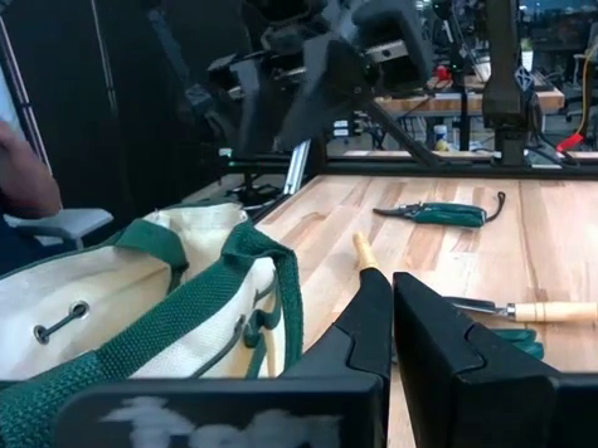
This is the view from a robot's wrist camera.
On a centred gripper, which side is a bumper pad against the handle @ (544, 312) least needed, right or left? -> left
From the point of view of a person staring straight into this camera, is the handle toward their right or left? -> left
